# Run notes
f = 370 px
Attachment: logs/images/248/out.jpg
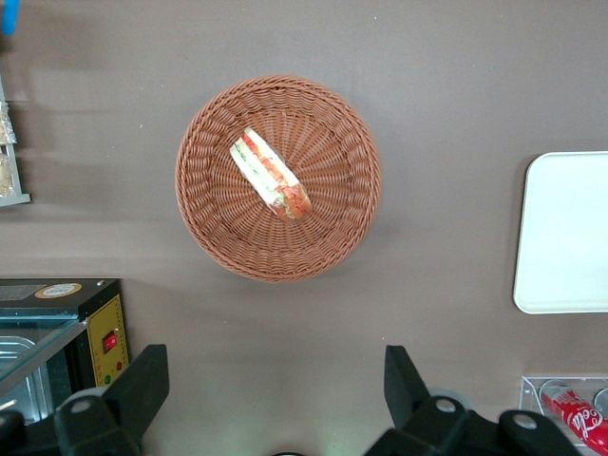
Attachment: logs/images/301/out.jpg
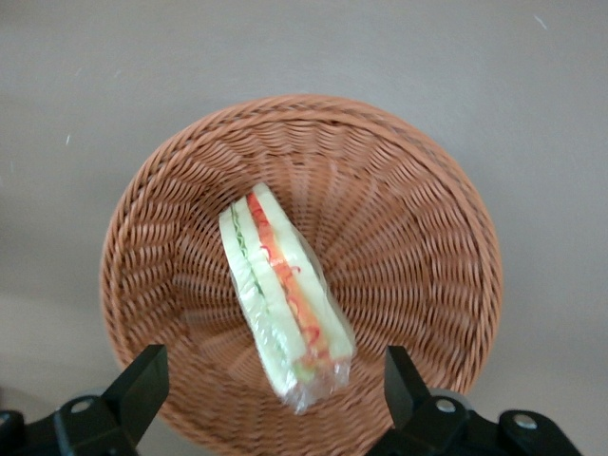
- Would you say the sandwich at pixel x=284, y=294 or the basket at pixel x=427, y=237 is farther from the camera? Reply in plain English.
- Of the pair the sandwich at pixel x=284, y=294 and the basket at pixel x=427, y=237, the one farther out is the basket.
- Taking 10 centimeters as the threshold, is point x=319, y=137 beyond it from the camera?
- yes
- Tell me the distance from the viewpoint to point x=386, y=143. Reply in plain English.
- The camera is separated from point x=386, y=143 by 25 centimeters.
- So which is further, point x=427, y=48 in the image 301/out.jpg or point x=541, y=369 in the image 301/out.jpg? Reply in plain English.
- As for point x=427, y=48 in the image 301/out.jpg and point x=541, y=369 in the image 301/out.jpg, the farther away is point x=541, y=369 in the image 301/out.jpg.
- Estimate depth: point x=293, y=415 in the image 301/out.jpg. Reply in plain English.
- The estimated depth of point x=293, y=415 in the image 301/out.jpg from the camera is 32 centimeters.
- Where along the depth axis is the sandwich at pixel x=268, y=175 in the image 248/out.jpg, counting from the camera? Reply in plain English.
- The range from the camera to the sandwich at pixel x=268, y=175 in the image 248/out.jpg is 47 centimeters.
